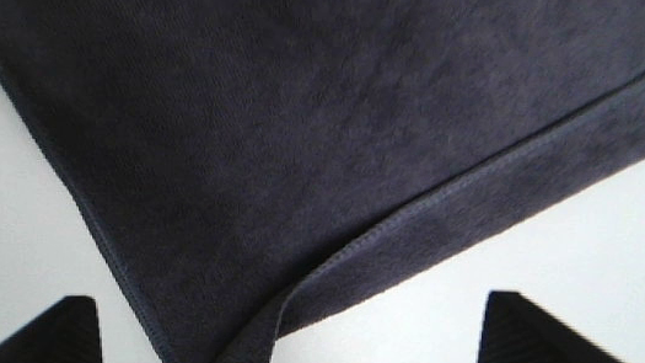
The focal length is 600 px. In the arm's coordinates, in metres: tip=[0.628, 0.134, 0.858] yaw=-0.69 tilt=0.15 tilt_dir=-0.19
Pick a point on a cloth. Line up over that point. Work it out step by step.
Cloth: at (305, 131)
Spot straight below the gripper: (244, 168)
Offset right in the picture ≈ 0.024 m
Offset up in the picture ≈ 0.015 m
Picture right, in the arm's axes = (cos(yaw), sin(yaw)) = (cos(-0.69), sin(-0.69)) = (0.771, -0.637)
Picture up, in the arm's axes = (-sin(yaw), cos(yaw)) = (0.637, 0.771)
Move = offset right × picture right + offset up × picture up = 0.024 × (0.771, -0.637) + 0.015 × (0.637, 0.771) = (0.028, -0.004) m
New position = tip + move = (0.628, 0.134) + (0.028, -0.004) = (0.656, 0.130) m
Length of the move = √(0.028² + (-0.004)²) = 0.028 m
Lined up already (within 0.02 m)? 0.028 ≥ 0.02, so no
